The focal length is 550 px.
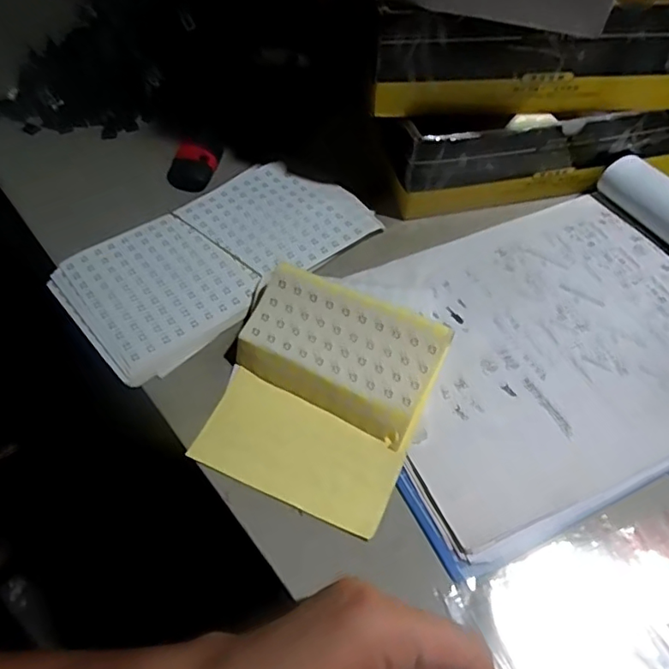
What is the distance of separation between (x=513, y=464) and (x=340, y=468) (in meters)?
0.103

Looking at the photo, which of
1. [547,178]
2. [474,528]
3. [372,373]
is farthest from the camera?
[547,178]

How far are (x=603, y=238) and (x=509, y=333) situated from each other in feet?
0.407

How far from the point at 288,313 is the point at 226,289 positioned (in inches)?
2.60

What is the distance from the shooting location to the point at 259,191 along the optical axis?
0.470m

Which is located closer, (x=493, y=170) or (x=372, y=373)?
(x=372, y=373)

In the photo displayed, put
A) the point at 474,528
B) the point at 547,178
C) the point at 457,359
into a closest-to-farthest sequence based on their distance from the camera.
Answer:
the point at 474,528 → the point at 457,359 → the point at 547,178

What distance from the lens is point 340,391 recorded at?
340 mm

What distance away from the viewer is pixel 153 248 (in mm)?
423

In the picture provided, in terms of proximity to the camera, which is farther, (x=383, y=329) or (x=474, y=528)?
(x=383, y=329)

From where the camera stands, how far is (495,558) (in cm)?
30.0

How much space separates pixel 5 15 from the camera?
69.2 centimetres

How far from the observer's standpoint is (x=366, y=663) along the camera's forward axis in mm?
213

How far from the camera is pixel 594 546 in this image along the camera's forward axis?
1.005ft

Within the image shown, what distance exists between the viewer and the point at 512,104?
419mm

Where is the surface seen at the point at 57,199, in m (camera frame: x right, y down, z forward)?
(-0.276, -0.135, 0.544)

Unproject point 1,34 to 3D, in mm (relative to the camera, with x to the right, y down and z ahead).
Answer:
(-439, -395, 723)

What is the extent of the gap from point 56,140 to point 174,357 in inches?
11.55

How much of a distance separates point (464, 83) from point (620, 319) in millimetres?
198

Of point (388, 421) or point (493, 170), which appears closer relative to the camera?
point (388, 421)

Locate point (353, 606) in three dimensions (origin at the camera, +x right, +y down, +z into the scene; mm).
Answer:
(8, 112, 224)

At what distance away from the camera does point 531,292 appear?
0.412m

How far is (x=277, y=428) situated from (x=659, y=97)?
14.38 inches
